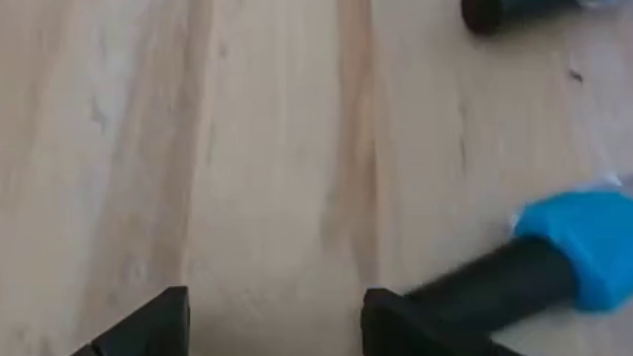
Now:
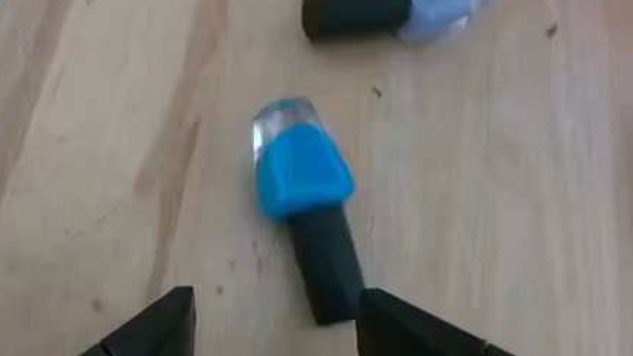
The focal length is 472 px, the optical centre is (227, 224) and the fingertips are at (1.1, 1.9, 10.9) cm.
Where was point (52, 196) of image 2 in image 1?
[233, 266]
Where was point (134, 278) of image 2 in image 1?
[345, 346]
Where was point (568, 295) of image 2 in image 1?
out of view
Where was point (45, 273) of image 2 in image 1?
out of view
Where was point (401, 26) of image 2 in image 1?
out of view
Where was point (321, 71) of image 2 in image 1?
[499, 66]
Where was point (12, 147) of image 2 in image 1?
[179, 219]
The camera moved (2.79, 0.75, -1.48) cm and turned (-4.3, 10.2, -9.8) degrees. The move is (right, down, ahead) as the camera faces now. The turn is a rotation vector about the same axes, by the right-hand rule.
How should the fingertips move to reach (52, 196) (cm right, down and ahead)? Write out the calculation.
Same point in image 1: (233, 266)
Lens distortion: small
With the camera's turn undone = (233, 266) rotated by (4.3, -10.2, 9.8) degrees = (144, 224)
Shift in x = 144 - 52 = 92 px
Pixels from centre = 144 - 227 = -83 px
Depth = (focal length * move right - pixels from centre * move ahead) / shift = (472 * 2.79 - (-83) * (-1.48)) / 92 = (1316.88 - 122.84) / 92 = 1194.04 / 92 = 13.0 cm
Right of the camera = (x - centre x) * depth / focal length = (52 - 227) * 13.0 / 472 = -4.8 cm
Down from the camera = (y - centre y) * depth / focal length = (196 - 224) * 13.0 / 472 = -0.8 cm
From the fingertips = (right, down, depth) - fingertips = (-4.8, -0.8, 13.0) - (1.1, 1.9, 10.9) = (-5.9, -2.7, 2.1) cm
Between the fingers? no
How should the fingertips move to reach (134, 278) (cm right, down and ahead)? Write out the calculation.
Same point in image 1: (345, 346)
Lens distortion: small
With the camera's turn undone = (345, 346) rotated by (4.3, -10.2, 9.8) degrees = (239, 317)
Shift in x = 239 - 134 = 105 px
Pixels from centre = 239 - 227 = 12 px
Depth = (focal length * move right - pixels from centre * move ahead) / shift = (472 * 2.79 - 12 * (-1.48)) / 105 = (1316.88 - (-17.76)) / 105 = 1334.64 / 105 = 12.7 cm
Right of the camera = (x - centre x) * depth / focal length = (134 - 227) * 12.7 / 472 = -2.5 cm
Down from the camera = (y - centre y) * depth / focal length = (278 - 224) * 12.7 / 472 = 1.5 cm
From the fingertips = (right, down, depth) - fingertips = (-2.5, 1.5, 12.7) - (1.1, 1.9, 10.9) = (-3.6, -0.4, 1.8) cm
Between the fingers? no
